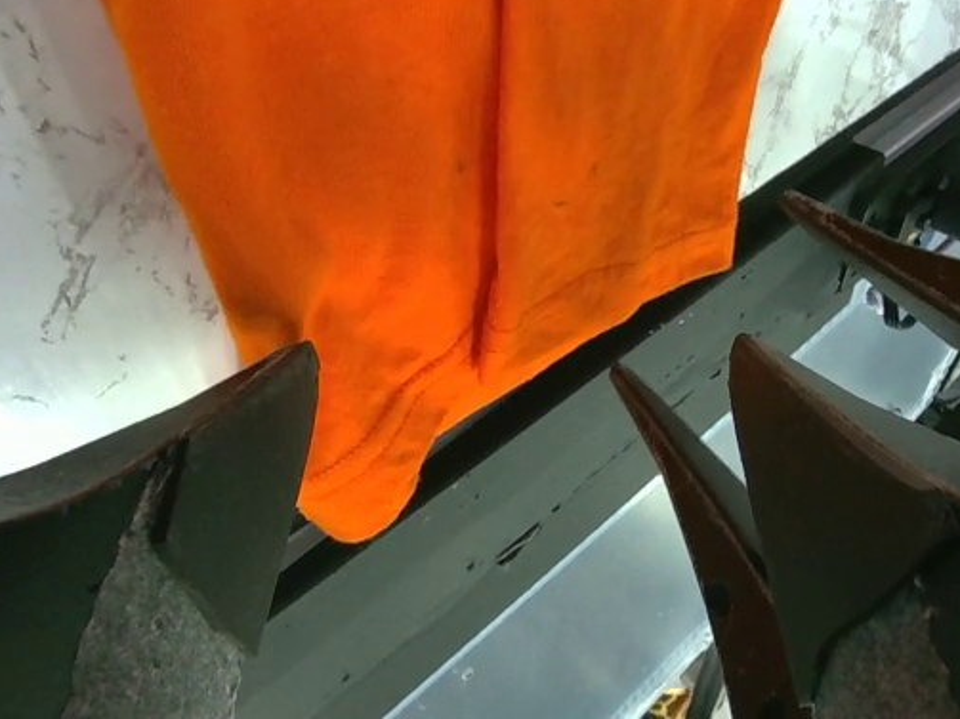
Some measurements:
Query: Between saying the marble seen at (65, 319) is on the photo's right and saying it is on the photo's left, which is accurate, the second or the first?
Result: The second.
Query: Relative to the gripper in the camera image, which side does the marble seen at (65, 319) leave unoccupied, right or left?
Result: Right.
